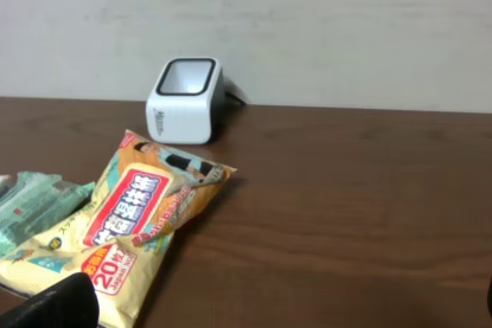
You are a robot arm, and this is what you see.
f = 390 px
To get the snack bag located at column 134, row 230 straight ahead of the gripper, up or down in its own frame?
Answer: Down.
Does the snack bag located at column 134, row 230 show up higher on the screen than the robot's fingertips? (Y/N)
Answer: Y.
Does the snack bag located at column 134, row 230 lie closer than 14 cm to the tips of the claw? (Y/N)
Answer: N.
